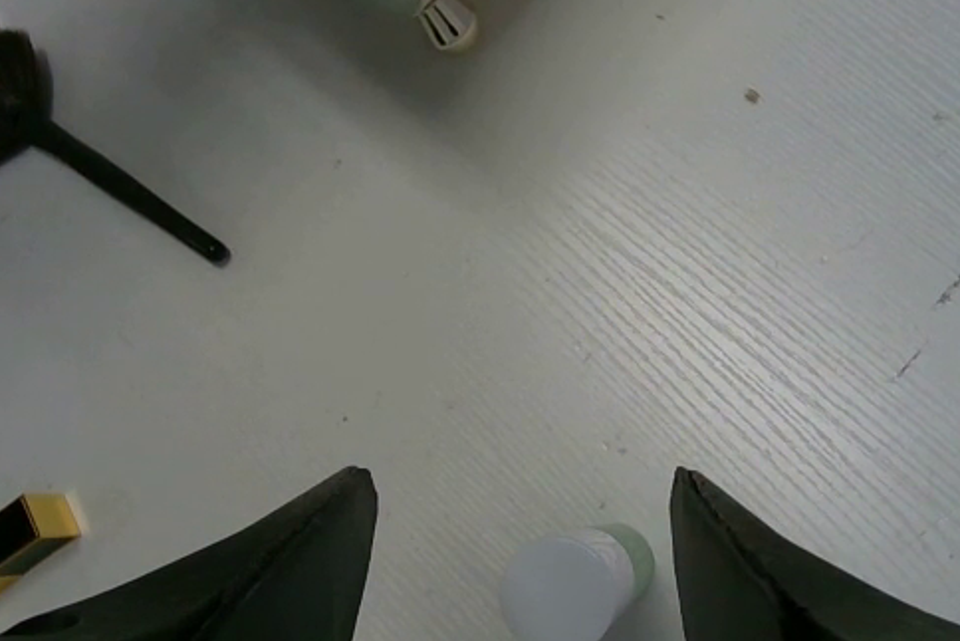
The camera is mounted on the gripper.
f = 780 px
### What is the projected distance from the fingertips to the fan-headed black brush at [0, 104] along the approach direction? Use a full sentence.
Only counting the approach direction, the fan-headed black brush at [0, 104] is forward of the fingertip plane by 28.2 cm.

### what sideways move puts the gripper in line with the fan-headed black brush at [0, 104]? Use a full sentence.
The side offset from the fingertips to the fan-headed black brush at [0, 104] works out to 27.8 cm left.

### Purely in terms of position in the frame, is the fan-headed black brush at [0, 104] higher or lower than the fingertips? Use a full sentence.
The fan-headed black brush at [0, 104] is higher in the frame.

